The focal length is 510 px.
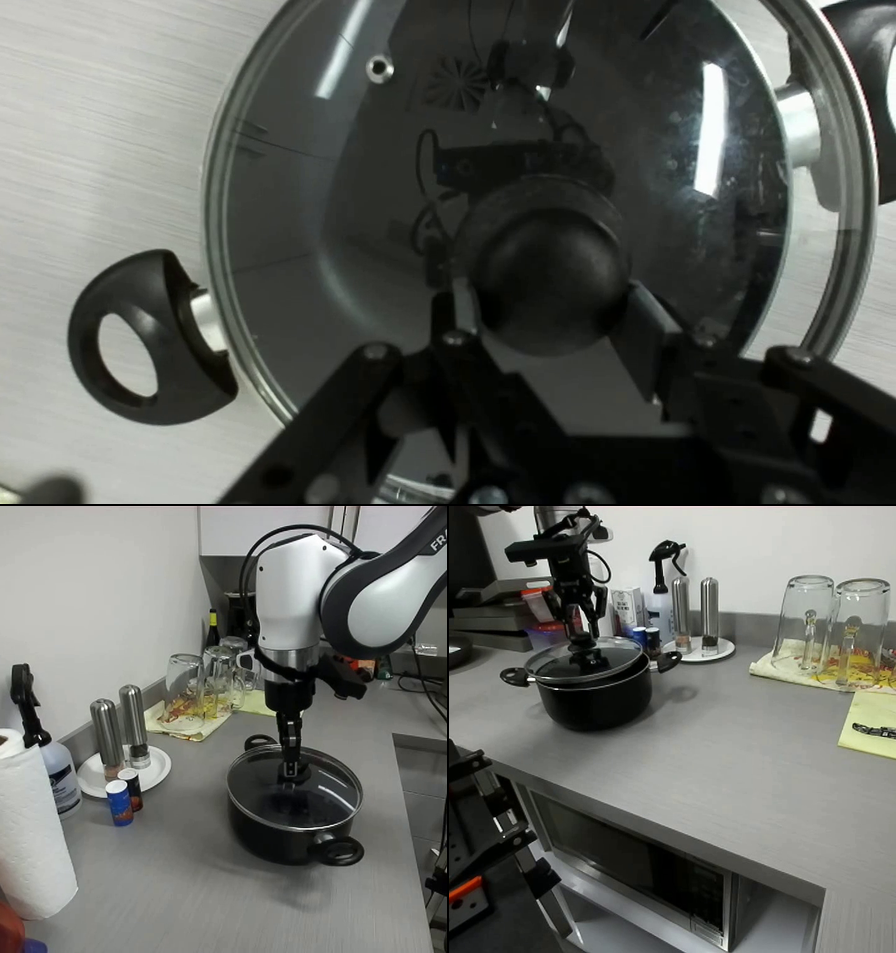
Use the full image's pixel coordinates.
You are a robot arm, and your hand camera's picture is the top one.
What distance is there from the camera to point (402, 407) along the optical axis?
11.6cm

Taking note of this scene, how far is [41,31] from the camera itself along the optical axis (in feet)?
0.999

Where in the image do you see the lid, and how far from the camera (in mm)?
(314,202), 212 mm

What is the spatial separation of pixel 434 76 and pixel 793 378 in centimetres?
15.3

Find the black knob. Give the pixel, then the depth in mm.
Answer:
(552, 268), 152 mm

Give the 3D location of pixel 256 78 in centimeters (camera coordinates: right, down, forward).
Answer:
(-7.5, -6.8, 20.0)

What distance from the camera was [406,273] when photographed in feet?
0.713

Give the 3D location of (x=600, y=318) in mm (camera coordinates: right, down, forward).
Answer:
(45, 19, 154)

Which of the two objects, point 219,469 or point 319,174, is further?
point 219,469

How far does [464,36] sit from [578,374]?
0.467 ft

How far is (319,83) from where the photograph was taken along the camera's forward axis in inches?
7.91

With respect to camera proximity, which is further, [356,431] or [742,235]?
[742,235]

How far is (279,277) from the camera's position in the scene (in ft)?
0.722

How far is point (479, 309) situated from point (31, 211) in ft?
1.108

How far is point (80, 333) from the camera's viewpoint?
0.774 feet

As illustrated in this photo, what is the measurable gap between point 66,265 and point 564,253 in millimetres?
344

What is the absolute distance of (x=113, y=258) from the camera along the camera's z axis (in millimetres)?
338

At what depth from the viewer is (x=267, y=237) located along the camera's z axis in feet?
0.710

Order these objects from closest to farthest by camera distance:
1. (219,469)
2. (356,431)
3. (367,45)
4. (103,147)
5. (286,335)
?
(356,431) < (367,45) < (286,335) < (103,147) < (219,469)
